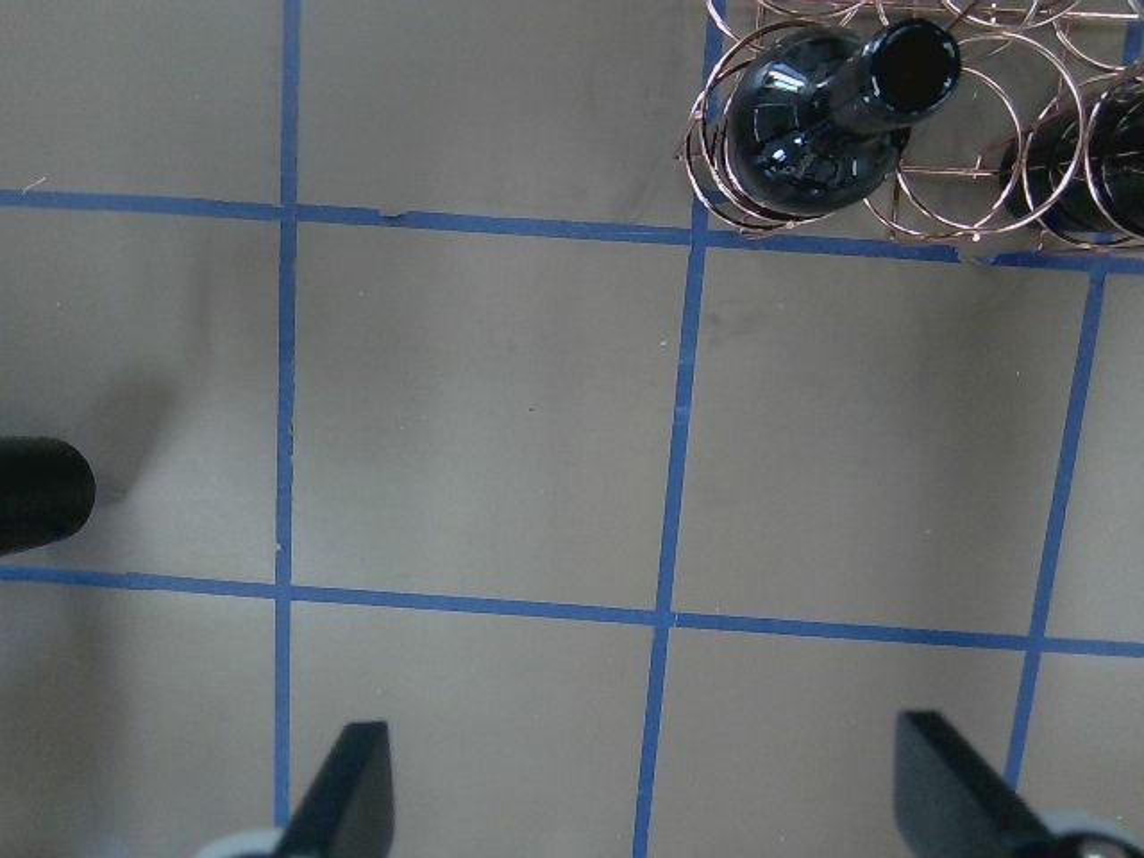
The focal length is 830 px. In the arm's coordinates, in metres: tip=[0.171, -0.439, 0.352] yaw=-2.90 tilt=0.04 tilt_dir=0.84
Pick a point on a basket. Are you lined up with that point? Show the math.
Basket: pixel (975, 170)
Going straight down, the gripper lands at: (616, 456)
Gap right in the picture ≈ 0.210 m
Gap up in the picture ≈ 0.167 m
Picture right, in the arm's axes = (cos(yaw), sin(yaw)) = (cos(-2.90), sin(-2.90)) = (-0.971, -0.239)
Picture up, in the arm's axes = (-sin(yaw), cos(yaw)) = (0.239, -0.971)
Move = gap right · picture right + gap up · picture up = 0.210 · (-0.971, -0.239) + 0.167 · (0.239, -0.971) = (-0.164, -0.212) m
Goal = tip + move = (0.171, -0.439) + (-0.164, -0.212) = (0.007, -0.651) m
Distance to move = √((-0.164)² + (-0.212)²) = 0.268 m
Lined up (within 0.02 m)? 0.268 ≥ 0.02, so no
